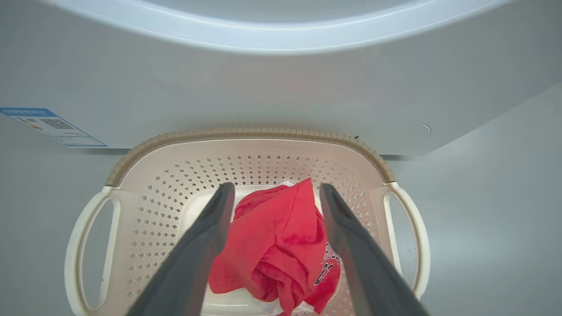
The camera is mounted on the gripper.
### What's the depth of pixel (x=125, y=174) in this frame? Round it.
~0.20 m

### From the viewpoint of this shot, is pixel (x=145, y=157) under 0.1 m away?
no

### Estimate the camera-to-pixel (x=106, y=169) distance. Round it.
~0.29 m

